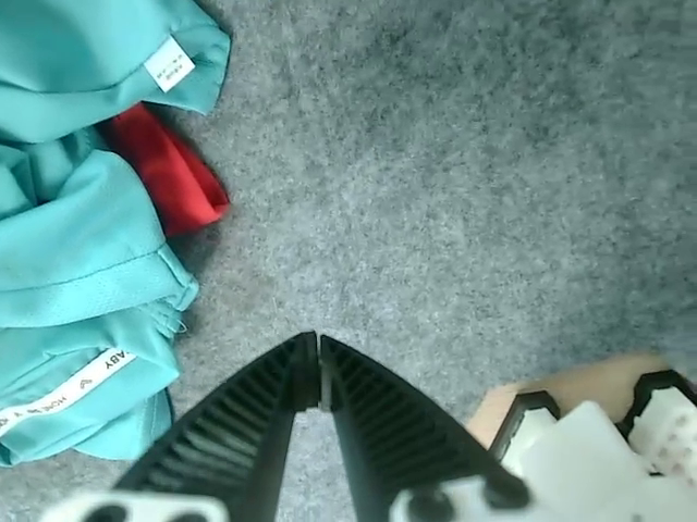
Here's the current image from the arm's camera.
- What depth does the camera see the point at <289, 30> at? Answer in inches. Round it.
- 7 inches
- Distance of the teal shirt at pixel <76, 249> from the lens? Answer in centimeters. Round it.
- 16 centimeters
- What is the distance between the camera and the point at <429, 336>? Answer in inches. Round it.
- 8 inches
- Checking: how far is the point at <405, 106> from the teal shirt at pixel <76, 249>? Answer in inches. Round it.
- 5 inches
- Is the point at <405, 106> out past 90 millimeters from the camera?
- yes
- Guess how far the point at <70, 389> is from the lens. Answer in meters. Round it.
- 0.20 meters
